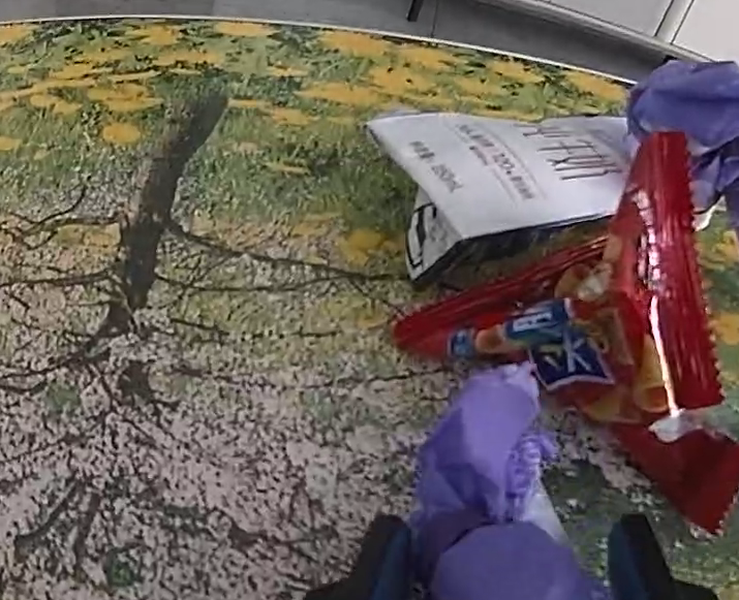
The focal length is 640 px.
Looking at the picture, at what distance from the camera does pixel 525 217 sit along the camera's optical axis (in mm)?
159

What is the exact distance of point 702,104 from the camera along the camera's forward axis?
0.563ft

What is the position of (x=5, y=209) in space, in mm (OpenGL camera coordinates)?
(-123, 32, -186)

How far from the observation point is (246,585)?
119 millimetres

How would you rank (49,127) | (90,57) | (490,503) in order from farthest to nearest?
(90,57) > (49,127) > (490,503)

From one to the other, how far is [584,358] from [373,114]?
15.6 centimetres

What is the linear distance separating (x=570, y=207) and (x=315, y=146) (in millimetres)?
101

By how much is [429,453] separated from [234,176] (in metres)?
0.127

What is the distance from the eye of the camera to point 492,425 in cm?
12.0

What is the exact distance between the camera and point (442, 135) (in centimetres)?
17.7

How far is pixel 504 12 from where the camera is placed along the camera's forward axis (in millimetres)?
1603

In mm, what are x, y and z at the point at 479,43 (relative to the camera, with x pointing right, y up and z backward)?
(240, 629, -1447)

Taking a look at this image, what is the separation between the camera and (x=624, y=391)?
128 mm

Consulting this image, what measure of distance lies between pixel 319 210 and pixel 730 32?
5.306 feet

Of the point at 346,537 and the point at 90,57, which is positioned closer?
the point at 346,537

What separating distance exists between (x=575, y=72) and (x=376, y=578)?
30.5cm

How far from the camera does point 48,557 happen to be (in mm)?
116

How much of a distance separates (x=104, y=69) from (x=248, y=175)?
4.27 inches

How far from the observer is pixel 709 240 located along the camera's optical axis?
23.0 centimetres

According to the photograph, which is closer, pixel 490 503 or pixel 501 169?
pixel 490 503

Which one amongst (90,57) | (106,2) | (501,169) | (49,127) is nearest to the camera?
(501,169)

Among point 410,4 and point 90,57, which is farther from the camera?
point 410,4

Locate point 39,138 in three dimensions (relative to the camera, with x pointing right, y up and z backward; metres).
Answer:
(-0.128, 0.063, -0.214)
